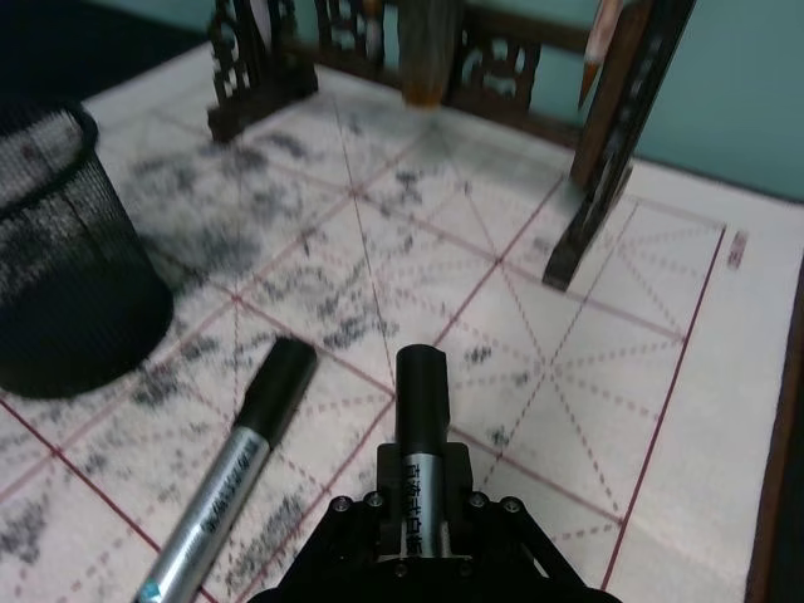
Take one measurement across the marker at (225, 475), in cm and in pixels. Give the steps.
Actual span ≈ 1.6 cm
Edges: (211, 468), (250, 489)
Span in pixels = √((250 - 211)² + (489 - 468)²) = 44 px
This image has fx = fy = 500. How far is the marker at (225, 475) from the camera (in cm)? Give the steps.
Depth = focal length × actual span / span in pixels = 500 × 1.6 / 44 = 18.2 cm
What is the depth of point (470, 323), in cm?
24.4
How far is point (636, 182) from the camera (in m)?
0.320
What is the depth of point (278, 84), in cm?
36.5
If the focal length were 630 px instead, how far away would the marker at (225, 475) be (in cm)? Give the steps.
Depth = focal length × actual span / span in pixels = 630 × 1.6 / 44 = 22.9 cm
